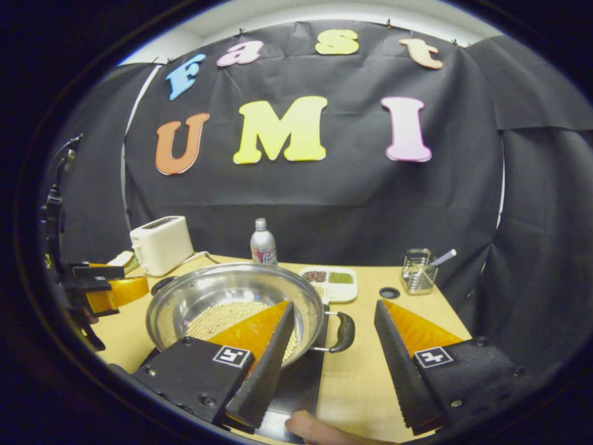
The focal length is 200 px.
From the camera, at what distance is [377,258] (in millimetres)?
693

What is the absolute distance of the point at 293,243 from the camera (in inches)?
29.80

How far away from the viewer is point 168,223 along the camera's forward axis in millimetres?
583

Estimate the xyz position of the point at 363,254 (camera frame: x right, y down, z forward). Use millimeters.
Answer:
(248, 139, 704)

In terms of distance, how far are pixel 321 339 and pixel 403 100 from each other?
33.82 inches

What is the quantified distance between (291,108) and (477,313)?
127.3 cm

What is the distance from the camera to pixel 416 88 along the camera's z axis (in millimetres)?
491

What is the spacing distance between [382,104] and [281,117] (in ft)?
1.258

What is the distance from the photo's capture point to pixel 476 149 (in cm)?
46.3

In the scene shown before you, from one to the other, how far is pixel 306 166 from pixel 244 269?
1.559ft

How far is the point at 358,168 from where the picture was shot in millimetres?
641

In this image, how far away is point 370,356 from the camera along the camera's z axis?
24.7cm

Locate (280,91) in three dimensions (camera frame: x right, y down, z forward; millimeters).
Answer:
(-99, -601, 642)

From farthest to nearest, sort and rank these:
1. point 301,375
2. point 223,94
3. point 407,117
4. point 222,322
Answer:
point 223,94
point 407,117
point 222,322
point 301,375

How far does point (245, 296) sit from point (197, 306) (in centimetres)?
10.2

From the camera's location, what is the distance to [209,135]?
710 mm

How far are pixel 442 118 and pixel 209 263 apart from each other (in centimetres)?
104.9

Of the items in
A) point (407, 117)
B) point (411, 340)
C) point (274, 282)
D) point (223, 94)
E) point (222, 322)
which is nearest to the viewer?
point (411, 340)

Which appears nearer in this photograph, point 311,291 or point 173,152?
point 311,291

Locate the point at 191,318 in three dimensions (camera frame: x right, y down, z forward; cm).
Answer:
(-20.3, 19.3, 28.6)

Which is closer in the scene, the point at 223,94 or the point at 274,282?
the point at 274,282

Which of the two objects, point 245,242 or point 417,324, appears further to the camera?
point 245,242

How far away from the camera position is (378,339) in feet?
0.940
